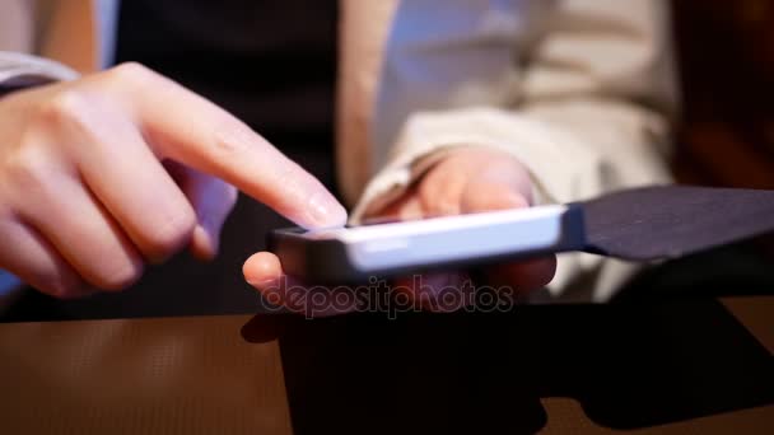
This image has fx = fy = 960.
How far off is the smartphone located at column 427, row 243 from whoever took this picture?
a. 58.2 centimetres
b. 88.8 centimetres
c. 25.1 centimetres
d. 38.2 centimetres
d.

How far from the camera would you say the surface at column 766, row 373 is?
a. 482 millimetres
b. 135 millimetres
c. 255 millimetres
a.

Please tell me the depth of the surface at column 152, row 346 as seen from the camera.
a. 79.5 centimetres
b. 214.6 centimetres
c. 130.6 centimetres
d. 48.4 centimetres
d.

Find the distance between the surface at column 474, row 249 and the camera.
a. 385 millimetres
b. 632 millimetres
a.

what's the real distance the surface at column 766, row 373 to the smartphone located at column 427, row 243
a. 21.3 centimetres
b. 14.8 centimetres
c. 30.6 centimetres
a.

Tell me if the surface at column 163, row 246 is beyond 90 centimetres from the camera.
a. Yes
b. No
b.

